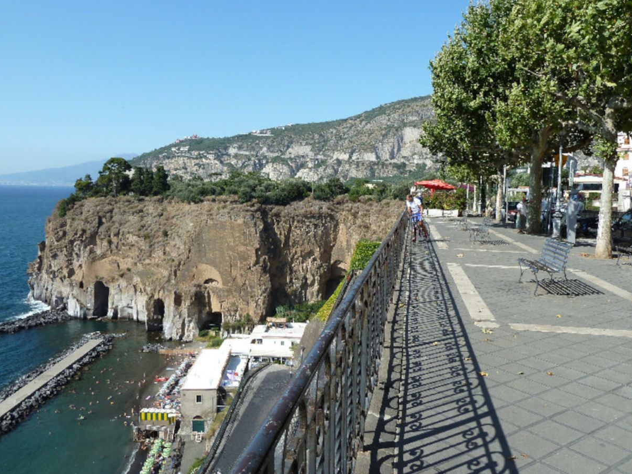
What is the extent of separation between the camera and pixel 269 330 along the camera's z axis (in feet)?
129

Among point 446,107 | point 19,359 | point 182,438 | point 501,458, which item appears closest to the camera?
point 501,458

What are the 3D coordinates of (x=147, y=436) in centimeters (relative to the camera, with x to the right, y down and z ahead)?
(-976, 1153, 2772)

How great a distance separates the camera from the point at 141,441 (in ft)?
89.5

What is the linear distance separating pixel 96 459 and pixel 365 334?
27028 millimetres

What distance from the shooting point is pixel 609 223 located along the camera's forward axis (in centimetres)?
1350

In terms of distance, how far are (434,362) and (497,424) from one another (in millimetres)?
1359

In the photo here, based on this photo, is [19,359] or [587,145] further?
[19,359]

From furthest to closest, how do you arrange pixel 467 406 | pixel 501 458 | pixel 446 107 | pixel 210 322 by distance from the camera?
pixel 210 322
pixel 446 107
pixel 467 406
pixel 501 458

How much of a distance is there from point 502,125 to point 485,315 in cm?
1206

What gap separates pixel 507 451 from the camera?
3.37 metres

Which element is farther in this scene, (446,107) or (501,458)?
(446,107)

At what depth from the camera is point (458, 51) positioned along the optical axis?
21514 millimetres

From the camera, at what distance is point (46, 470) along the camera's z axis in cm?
2434

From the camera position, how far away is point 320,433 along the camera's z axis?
7.41 ft

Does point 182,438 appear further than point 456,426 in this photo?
Yes

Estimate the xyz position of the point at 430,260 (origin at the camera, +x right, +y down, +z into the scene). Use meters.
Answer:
(3.05, 0.63, 12.64)

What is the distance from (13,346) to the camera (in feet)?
139

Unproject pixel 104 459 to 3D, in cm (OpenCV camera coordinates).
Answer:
(-1121, 1180, 2545)

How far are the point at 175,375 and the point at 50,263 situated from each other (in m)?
29.7

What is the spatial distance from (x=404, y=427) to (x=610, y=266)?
10756mm

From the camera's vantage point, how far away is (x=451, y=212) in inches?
1404

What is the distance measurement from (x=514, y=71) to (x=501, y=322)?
1647 centimetres
